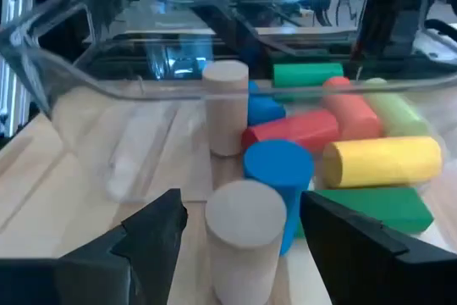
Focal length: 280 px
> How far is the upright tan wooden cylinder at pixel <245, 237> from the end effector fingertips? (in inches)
0.7
